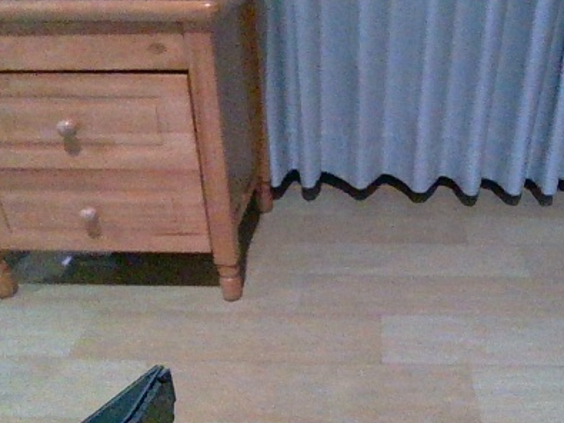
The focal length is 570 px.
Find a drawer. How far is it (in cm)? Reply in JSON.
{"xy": [7, 119], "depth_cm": 80.8}
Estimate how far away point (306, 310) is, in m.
1.024
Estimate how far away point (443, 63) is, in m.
1.085
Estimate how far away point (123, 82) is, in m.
0.793
